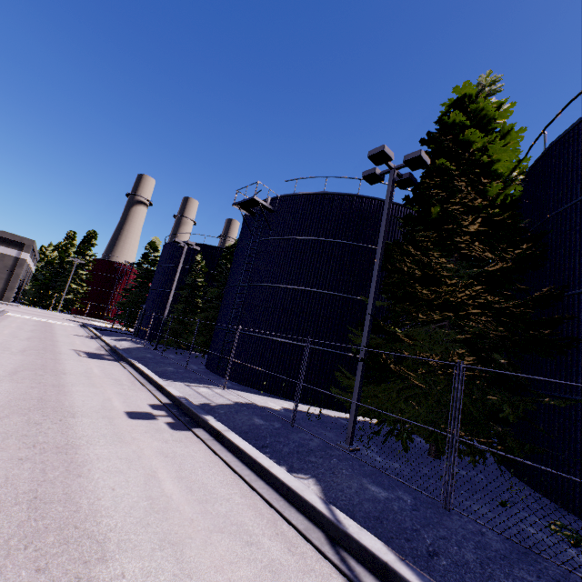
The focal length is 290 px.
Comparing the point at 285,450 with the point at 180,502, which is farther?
the point at 285,450

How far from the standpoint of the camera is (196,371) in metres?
18.2

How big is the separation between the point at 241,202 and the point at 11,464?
1639 centimetres

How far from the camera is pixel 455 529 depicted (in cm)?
546

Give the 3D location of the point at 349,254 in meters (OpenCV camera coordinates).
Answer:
(3.36, -2.11, 16.66)

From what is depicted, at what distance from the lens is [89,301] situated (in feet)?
192

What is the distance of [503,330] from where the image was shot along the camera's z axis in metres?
8.48

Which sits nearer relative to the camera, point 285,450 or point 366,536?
point 366,536

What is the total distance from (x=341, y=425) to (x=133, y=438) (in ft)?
26.9

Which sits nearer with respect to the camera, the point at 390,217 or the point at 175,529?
the point at 175,529

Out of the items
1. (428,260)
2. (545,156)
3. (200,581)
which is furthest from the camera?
(545,156)

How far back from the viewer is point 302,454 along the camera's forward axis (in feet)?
27.0

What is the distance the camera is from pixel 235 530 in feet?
14.0

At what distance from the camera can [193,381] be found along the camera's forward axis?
591 inches

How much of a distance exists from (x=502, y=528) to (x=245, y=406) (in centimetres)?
839

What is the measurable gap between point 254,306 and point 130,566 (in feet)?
48.7

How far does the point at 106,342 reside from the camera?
2206 centimetres

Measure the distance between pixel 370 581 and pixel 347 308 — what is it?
12.8 metres

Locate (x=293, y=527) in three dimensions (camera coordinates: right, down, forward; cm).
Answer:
(4, 376, 462)

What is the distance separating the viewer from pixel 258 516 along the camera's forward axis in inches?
186

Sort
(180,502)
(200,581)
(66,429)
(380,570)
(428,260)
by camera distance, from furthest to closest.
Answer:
(428,260) → (66,429) → (180,502) → (380,570) → (200,581)

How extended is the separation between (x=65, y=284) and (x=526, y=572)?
68972 mm

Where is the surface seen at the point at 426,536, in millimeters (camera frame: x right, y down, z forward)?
(2367, 4283, 5066)
